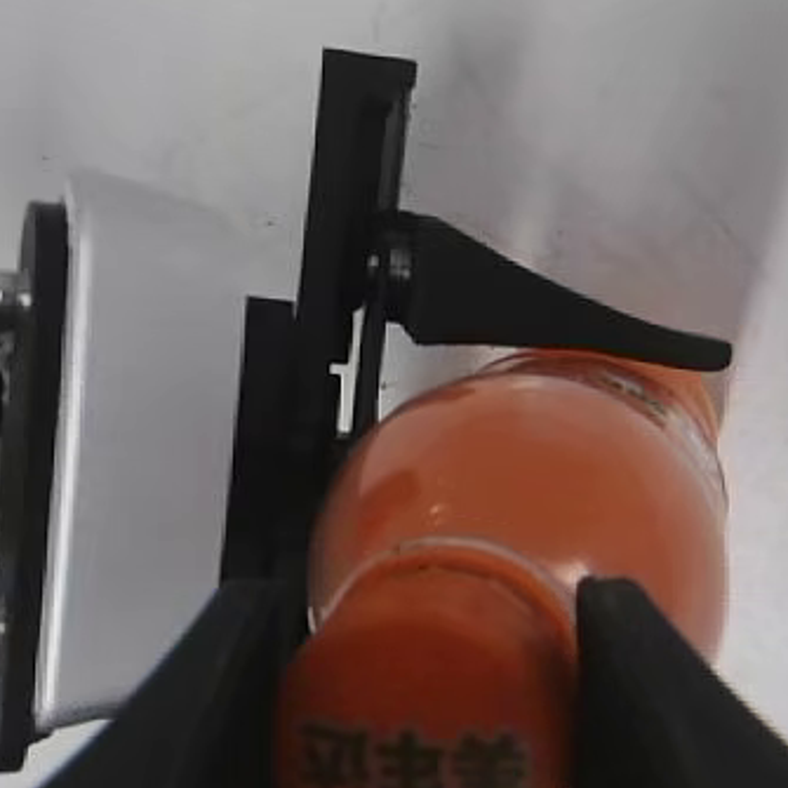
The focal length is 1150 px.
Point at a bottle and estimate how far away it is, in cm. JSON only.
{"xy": [556, 469], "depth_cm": 15.1}
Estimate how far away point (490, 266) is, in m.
0.220
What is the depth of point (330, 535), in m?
0.163
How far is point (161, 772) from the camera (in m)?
0.083
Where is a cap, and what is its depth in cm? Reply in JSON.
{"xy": [424, 744], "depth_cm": 10.3}
